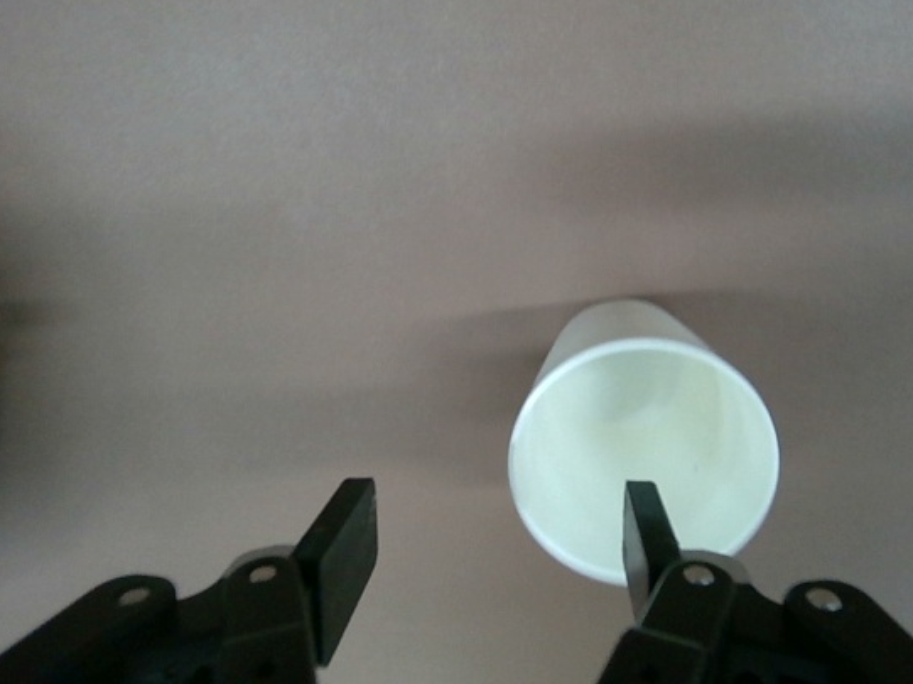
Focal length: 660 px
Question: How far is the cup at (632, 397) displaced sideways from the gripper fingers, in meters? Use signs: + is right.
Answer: +0.048

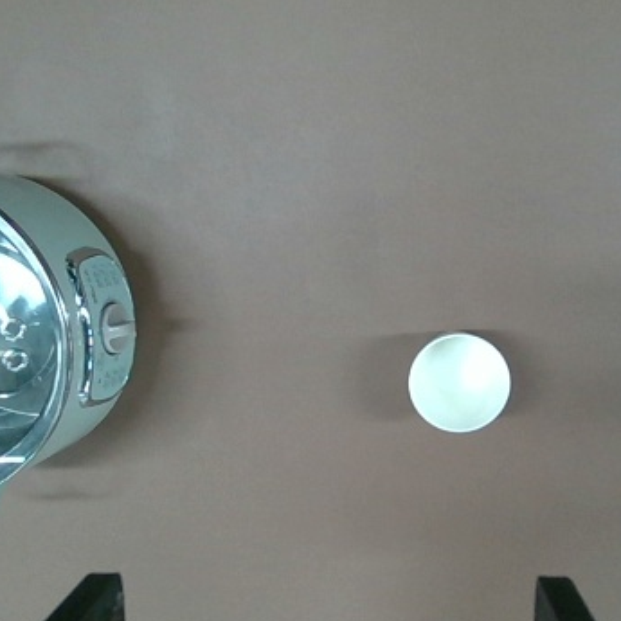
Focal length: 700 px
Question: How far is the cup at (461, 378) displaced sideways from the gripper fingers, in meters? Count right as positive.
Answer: +0.078

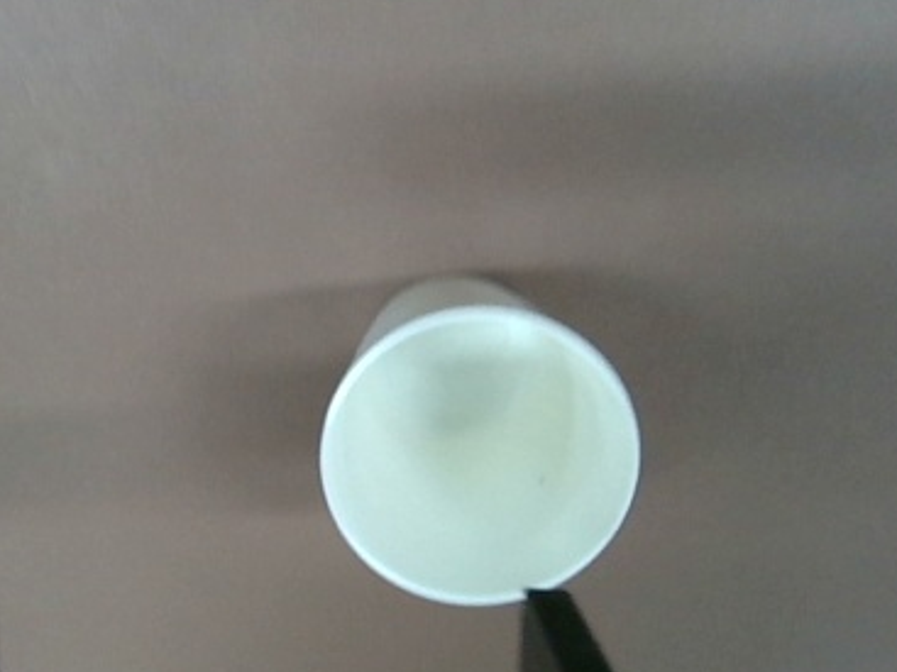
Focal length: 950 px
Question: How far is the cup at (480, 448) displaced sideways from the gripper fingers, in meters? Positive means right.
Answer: +0.064

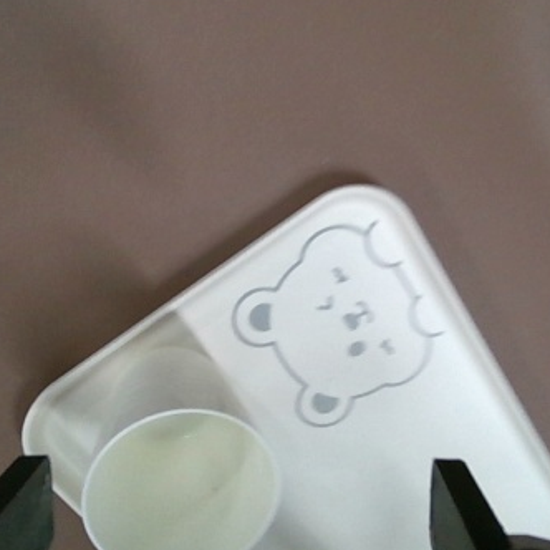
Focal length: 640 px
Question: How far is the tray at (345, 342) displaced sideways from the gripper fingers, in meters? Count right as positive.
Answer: +0.043

